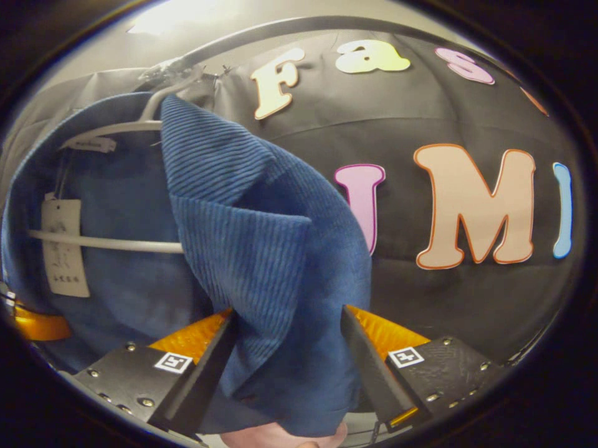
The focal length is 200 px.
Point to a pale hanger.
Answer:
[104,242]

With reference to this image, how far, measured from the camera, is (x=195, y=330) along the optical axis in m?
0.091

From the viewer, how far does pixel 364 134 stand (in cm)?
42.0

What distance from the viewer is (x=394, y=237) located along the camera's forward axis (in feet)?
1.346

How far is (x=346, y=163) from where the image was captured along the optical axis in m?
0.453

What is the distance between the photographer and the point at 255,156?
0.343ft

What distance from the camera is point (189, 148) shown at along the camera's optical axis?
8.7 cm

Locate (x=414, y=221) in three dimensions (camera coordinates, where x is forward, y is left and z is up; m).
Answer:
(0.381, -0.251, 0.008)

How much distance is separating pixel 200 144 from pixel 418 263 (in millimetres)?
459

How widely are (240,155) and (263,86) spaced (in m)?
0.741

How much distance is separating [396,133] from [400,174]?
114 mm

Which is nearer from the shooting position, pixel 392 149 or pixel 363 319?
pixel 363 319

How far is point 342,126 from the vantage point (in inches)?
17.59

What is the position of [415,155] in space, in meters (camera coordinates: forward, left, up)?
(0.350, -0.251, 0.167)

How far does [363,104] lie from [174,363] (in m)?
0.595

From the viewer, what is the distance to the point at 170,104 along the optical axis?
0.273 ft

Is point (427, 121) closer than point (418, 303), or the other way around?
point (427, 121)

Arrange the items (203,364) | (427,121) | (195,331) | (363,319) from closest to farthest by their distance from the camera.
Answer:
(203,364)
(195,331)
(363,319)
(427,121)
